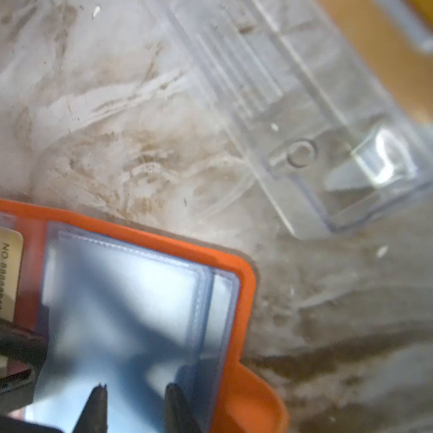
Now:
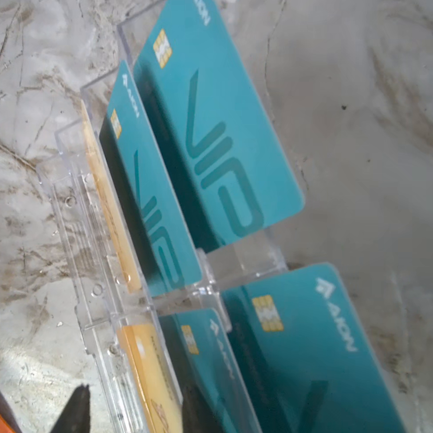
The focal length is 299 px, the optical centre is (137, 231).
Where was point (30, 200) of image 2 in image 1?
out of view
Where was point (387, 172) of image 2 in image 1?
out of view
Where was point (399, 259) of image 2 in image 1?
out of view
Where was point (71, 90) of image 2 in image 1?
out of view
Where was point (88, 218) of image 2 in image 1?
out of view
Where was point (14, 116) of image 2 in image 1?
out of view
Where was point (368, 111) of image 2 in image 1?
out of view
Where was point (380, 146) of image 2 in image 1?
out of view
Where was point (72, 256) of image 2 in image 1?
out of view
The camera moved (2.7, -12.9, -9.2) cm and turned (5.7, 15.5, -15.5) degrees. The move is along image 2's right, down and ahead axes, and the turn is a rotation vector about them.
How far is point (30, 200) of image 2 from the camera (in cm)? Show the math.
In image 1: out of view, so can't triangulate
Depth by eye ≈ 21.9 cm
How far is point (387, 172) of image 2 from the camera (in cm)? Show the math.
In image 1: out of view, so can't triangulate
Depth by eye ≈ 17.8 cm
